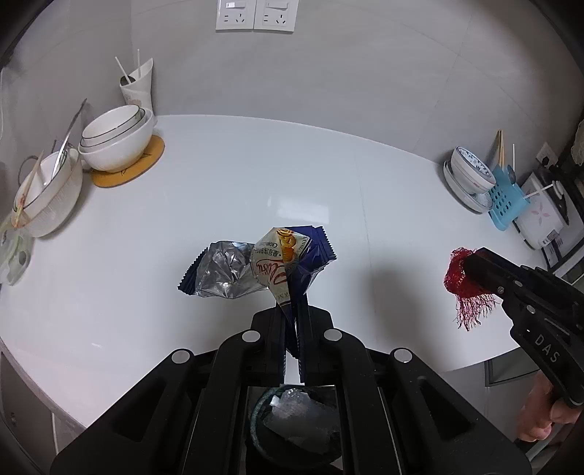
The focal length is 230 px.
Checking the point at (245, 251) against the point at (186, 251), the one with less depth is the point at (245, 251).
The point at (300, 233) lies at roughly 4.6 inches from the camera.
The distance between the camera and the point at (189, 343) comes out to 8.7 inches.
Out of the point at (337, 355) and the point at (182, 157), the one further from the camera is the point at (182, 157).
